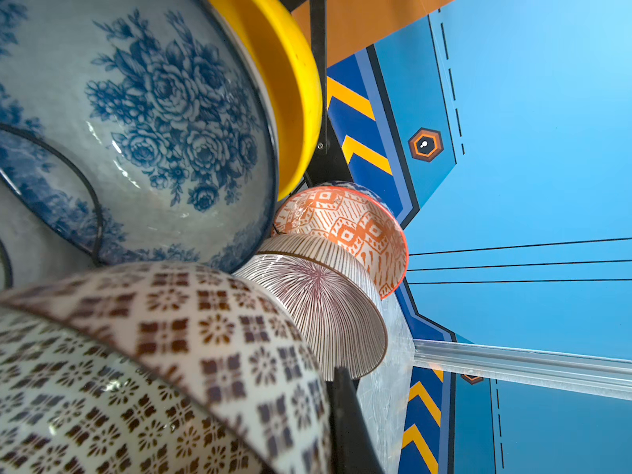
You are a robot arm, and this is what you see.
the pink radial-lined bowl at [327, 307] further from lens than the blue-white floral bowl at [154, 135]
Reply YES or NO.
YES
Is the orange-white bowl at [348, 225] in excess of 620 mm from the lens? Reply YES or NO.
NO
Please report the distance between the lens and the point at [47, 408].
Approx. 9.7 cm
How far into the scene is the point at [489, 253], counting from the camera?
Approx. 42.4 cm
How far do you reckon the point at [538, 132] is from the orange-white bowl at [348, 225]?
Approx. 25.9 cm
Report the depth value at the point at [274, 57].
Approx. 11.4 cm
